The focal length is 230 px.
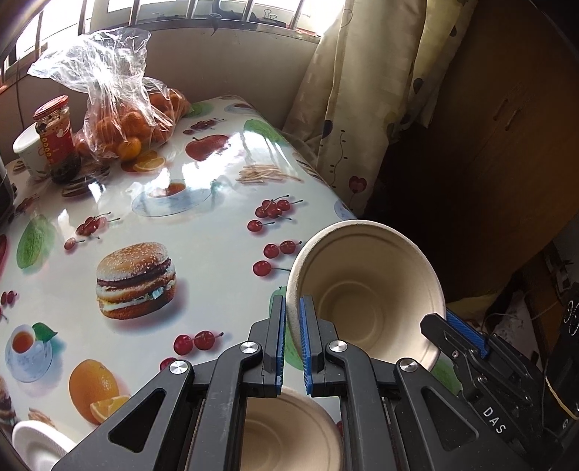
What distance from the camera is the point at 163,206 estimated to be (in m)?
0.253

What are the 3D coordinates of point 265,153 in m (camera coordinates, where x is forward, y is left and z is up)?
(0.358, 0.040, 0.135)

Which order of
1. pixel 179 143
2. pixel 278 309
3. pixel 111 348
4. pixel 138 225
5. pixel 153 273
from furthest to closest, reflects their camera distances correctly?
pixel 179 143
pixel 138 225
pixel 153 273
pixel 111 348
pixel 278 309

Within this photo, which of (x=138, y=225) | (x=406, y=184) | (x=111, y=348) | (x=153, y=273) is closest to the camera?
(x=111, y=348)

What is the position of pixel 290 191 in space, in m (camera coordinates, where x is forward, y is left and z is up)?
(0.319, -0.002, 0.062)

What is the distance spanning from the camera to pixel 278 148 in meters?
0.375

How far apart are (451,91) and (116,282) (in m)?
1.032

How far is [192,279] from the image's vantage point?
0.691 ft

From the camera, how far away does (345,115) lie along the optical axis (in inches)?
16.56

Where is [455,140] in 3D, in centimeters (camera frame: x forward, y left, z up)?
(60.6, -59.8, 35.1)

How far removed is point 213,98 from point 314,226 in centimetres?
42.6

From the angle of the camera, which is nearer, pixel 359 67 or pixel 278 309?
pixel 278 309

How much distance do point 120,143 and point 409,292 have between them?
16.40 inches

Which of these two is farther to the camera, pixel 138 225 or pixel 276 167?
pixel 276 167

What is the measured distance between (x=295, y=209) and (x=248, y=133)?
195 millimetres

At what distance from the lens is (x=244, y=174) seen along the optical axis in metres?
0.322

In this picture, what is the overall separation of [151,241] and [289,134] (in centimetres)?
57.7

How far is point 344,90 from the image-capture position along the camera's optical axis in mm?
390

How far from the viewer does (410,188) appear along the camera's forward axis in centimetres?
81.1

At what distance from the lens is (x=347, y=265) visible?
179 millimetres

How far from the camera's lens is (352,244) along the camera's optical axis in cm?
17.1

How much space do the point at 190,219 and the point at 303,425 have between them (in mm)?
242

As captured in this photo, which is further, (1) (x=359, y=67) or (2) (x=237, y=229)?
(1) (x=359, y=67)
